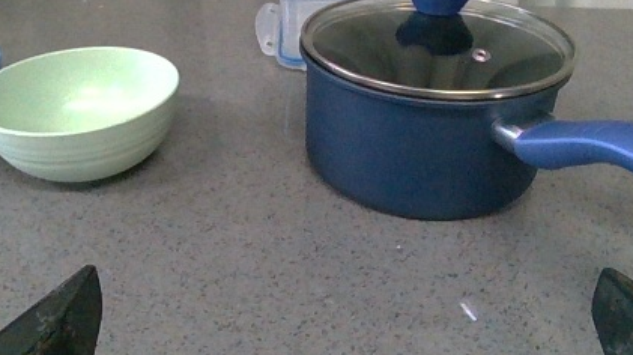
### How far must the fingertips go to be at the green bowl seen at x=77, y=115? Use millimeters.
389 millimeters

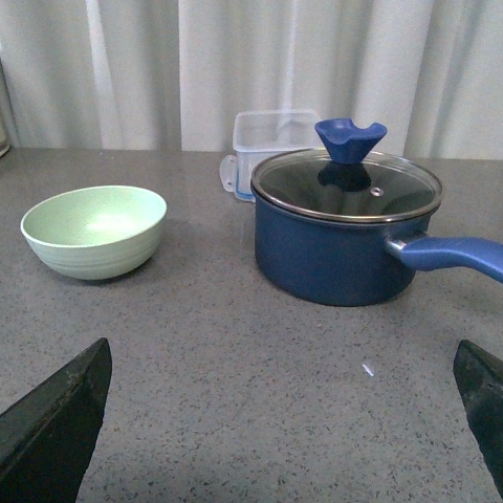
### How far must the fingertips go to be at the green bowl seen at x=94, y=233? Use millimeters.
389 millimeters

